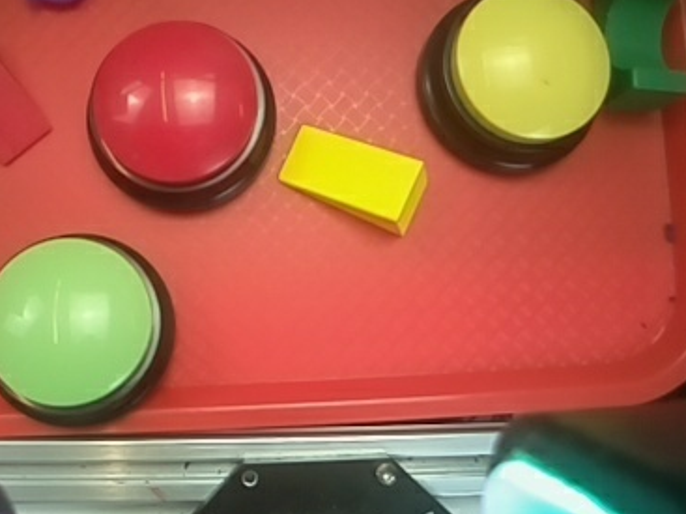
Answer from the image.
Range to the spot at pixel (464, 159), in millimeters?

around 306 millimeters

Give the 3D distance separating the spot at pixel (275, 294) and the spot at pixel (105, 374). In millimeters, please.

around 87 millimeters

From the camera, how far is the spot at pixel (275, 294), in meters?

around 0.290 meters

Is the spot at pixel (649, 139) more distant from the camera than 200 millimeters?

yes

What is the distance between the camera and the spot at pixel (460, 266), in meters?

around 0.304 meters

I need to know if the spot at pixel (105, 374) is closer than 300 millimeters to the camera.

yes

